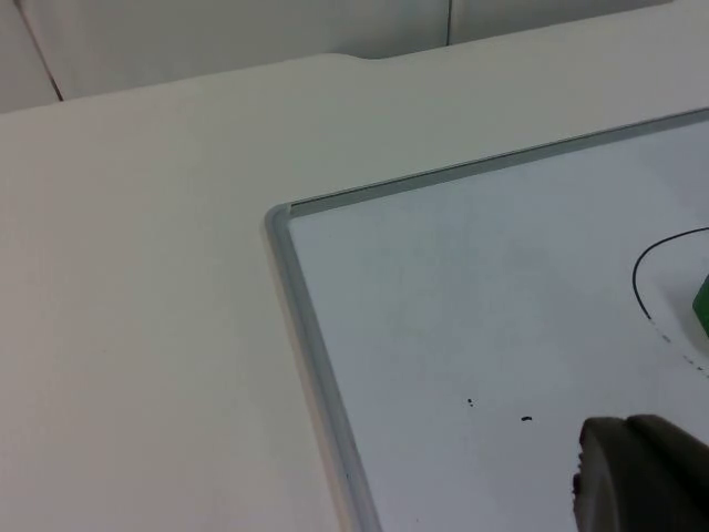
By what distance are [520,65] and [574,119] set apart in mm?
90

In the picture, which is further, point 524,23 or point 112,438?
point 524,23

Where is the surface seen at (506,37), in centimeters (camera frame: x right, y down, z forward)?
(14.7, -23.8, 67.7)

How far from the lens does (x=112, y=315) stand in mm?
473

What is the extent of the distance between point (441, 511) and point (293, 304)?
17.3 cm

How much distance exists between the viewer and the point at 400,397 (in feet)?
1.393

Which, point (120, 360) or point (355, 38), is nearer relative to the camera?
point (120, 360)

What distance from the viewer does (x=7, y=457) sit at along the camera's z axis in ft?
1.333

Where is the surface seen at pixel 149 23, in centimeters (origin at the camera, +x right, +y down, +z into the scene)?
(-18.7, -22.7, 61.2)

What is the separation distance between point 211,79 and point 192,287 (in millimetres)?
256

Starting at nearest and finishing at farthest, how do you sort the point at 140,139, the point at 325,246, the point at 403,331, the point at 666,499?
1. the point at 666,499
2. the point at 403,331
3. the point at 325,246
4. the point at 140,139

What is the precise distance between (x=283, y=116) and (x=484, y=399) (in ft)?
1.062

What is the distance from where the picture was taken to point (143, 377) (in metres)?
0.440

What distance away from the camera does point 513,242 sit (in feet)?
1.652

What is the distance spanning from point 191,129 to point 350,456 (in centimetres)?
34.3

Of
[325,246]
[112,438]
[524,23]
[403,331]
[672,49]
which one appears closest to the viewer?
[112,438]

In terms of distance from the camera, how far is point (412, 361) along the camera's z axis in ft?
1.447

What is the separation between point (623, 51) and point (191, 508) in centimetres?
55.8

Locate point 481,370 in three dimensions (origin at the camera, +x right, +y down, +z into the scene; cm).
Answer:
(7.9, 5.9, 43.5)

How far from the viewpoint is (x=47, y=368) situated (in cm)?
44.7

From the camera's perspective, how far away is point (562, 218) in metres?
0.516

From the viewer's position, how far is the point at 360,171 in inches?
22.06

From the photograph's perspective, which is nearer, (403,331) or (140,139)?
(403,331)
